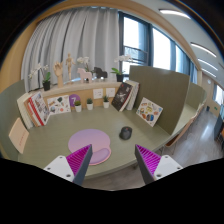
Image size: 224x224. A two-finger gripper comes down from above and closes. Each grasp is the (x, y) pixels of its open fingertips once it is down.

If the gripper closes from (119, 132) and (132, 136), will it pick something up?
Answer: Yes

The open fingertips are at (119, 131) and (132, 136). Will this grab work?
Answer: Yes

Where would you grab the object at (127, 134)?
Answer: [[119, 131], [132, 136]]

